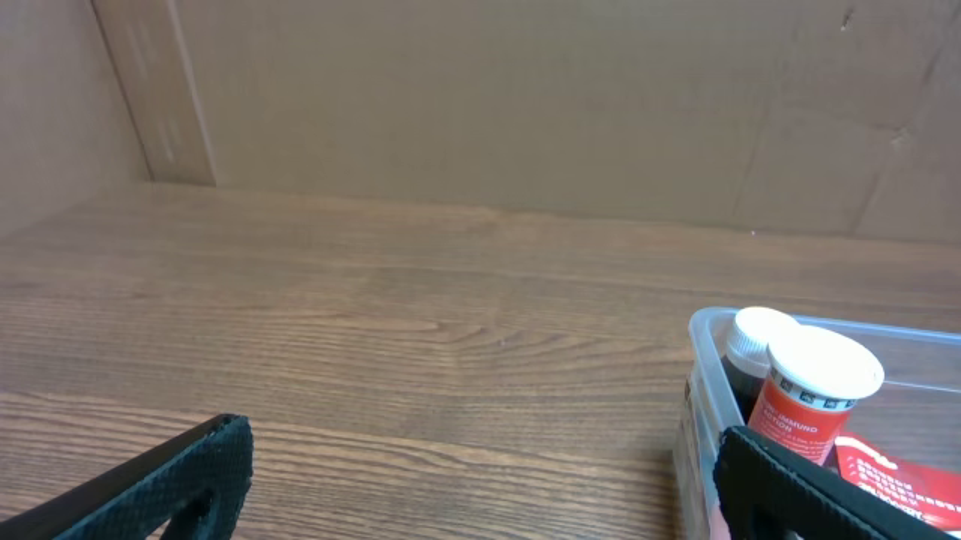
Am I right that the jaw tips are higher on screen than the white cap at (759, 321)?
no
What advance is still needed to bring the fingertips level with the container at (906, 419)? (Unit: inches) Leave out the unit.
5.5
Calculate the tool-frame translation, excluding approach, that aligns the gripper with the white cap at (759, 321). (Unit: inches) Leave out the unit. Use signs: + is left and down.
-5.0, 1.9
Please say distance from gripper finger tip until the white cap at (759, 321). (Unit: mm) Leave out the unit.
182
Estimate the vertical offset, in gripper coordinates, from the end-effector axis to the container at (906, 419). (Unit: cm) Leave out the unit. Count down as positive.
12.4
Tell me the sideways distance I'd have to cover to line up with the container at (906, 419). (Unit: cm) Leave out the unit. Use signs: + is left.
-24.1
